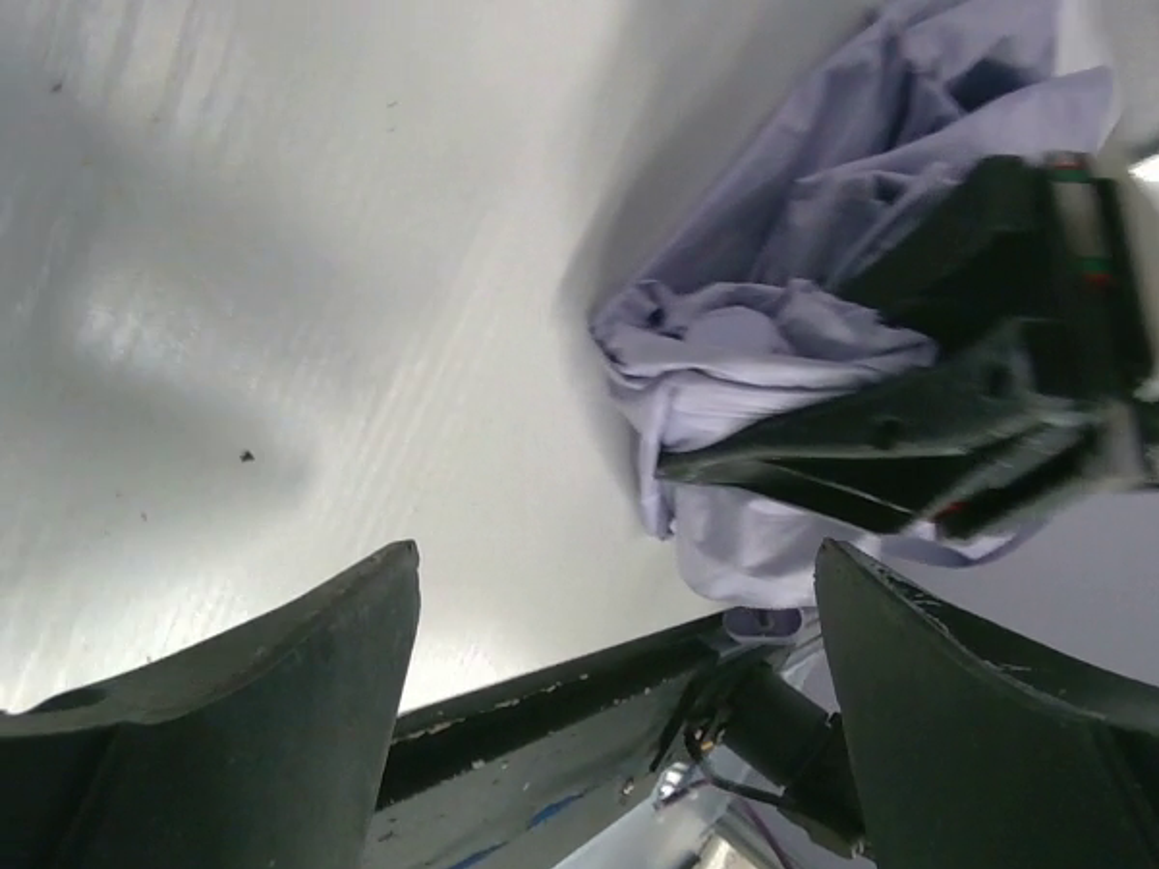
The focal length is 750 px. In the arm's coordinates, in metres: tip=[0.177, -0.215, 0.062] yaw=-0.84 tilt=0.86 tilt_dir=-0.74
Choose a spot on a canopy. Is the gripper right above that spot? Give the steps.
Canopy: at (773, 365)
Spot straight below the gripper: (432, 428)
Gap right in the image ≈ 0.070 m
Gap up in the image ≈ 0.000 m
Image right, in the arm's axes = (cos(yaw), sin(yaw)) = (cos(-0.84), sin(-0.84)) = (0.667, -0.745)
Image up, in the arm's axes = (-sin(yaw), cos(yaw)) = (0.745, 0.667)
Move = gap right · image right + gap up · image up = 0.070 · (0.667, -0.745) + 0.000 · (0.745, 0.667) = (0.047, -0.052) m
New position = tip + move = (0.177, -0.215) + (0.047, -0.052) = (0.224, -0.267) m
Length of the move = √(0.047² + (-0.052)²) = 0.070 m
Lined up (within 0.02 m)? 0.070 ≥ 0.02, so no
